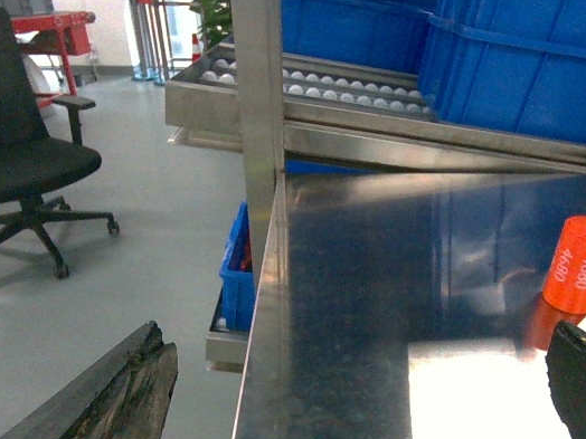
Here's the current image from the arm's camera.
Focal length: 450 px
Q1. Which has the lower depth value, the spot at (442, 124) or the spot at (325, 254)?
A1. The spot at (325, 254)

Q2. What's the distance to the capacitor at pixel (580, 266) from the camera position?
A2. Approximately 15 in

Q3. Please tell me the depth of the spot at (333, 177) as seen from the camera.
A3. Approximately 29 in

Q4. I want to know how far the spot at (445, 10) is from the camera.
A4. Approximately 35 in

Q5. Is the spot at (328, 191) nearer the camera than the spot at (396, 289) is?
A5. Nope

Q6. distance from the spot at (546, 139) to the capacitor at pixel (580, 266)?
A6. Approximately 18 in

